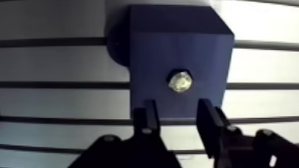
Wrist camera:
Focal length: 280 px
To fit around the blue block at [174, 34], the fingers should spread 3 inches.
